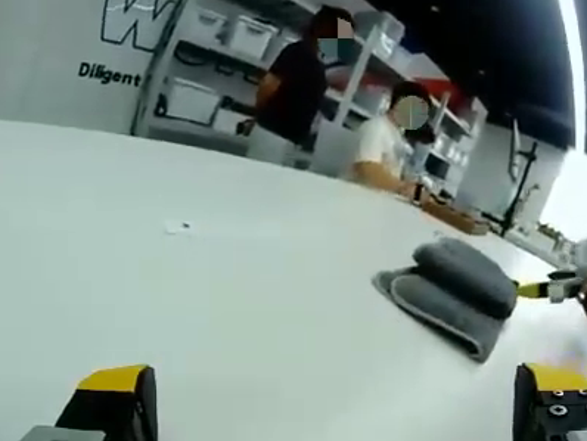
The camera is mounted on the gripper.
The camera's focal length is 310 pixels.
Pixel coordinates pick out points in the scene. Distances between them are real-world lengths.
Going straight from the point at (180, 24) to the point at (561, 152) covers 5.7 m.
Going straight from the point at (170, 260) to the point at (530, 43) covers 3.9 m.
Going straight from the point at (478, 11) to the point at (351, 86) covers 1.7 m.
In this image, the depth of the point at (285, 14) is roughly 2.2 m.
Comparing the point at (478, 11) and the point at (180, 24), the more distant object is the point at (478, 11).
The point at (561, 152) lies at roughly 3.8 m from the camera.
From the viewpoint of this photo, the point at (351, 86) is 2.4 m away.
